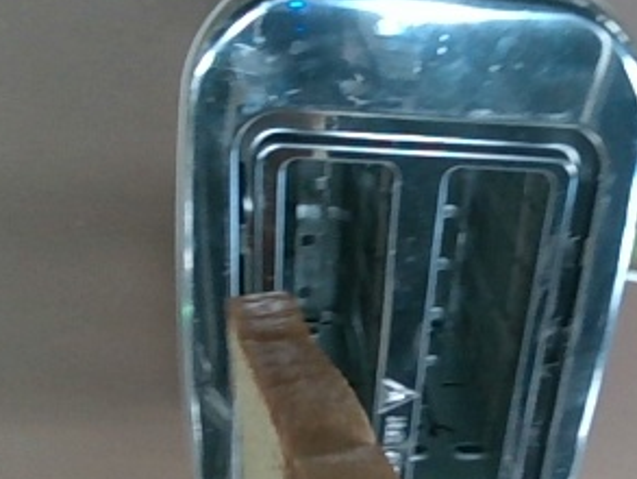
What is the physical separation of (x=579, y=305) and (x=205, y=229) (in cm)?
13.3

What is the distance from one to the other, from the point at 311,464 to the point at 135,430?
38.4 centimetres

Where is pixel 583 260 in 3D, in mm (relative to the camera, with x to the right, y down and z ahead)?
(92, 7, 285)

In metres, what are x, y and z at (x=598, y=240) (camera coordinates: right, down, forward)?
(0.096, 0.000, 0.282)

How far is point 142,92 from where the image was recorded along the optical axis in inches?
17.45

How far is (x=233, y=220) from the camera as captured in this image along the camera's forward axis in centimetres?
27.6

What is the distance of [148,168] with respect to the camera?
45.8 centimetres

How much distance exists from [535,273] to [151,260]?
249mm

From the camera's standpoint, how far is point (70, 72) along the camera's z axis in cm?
43.8

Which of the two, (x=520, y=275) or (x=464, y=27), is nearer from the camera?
(x=464, y=27)

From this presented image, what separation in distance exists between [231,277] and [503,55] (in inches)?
4.40

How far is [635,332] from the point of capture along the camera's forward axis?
0.507 m

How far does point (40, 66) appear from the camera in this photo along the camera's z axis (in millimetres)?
437

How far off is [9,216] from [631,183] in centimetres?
32.7

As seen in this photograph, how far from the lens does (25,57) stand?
0.435m

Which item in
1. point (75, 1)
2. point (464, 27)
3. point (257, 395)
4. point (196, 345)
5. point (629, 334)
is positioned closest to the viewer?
point (257, 395)

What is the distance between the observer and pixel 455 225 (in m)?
0.284

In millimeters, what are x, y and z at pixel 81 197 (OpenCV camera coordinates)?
(-123, -21, 462)

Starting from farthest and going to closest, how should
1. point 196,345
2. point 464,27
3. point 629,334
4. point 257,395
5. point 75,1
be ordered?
point 629,334 > point 75,1 > point 196,345 > point 464,27 > point 257,395

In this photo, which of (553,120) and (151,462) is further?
(151,462)

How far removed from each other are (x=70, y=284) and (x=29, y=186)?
0.058 metres

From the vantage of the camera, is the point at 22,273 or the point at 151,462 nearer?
the point at 22,273

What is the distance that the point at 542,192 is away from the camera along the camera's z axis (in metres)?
0.278
